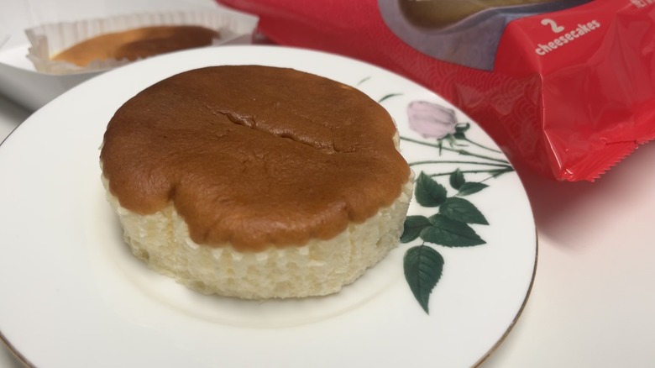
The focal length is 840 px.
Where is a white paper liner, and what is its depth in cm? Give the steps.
Location: (123, 23)
Opposite edges: (28, 49), (254, 18)
Span in the image = √((254 - 28)² + (49 - 18)²) = 228 px
Real span ≈ 10.0 cm
Distance from the camera = focal length × real span / span in the image = 840 × 10.0 / 228 = 36.8 cm
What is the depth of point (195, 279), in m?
0.240
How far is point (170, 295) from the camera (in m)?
0.239
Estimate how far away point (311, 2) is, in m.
0.359
